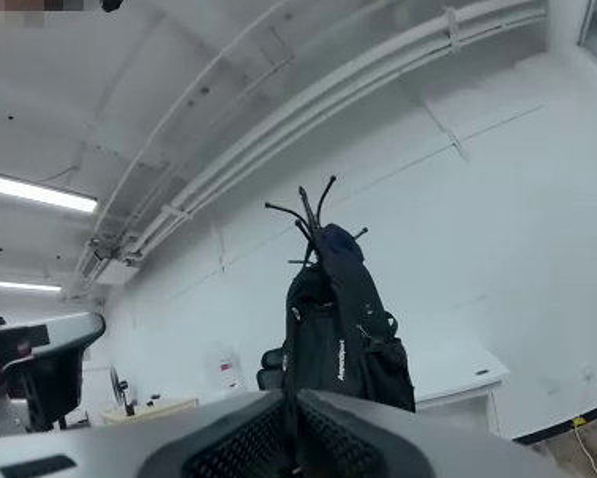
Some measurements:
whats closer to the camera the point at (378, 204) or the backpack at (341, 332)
backpack at (341, 332)
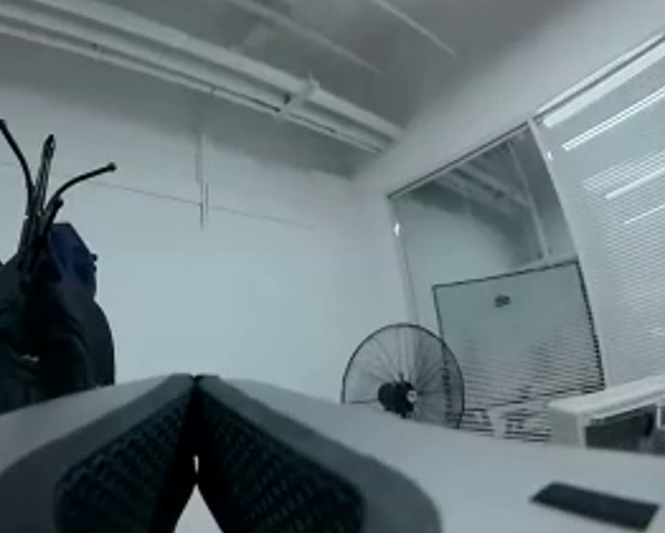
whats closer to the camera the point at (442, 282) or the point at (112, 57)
point at (112, 57)
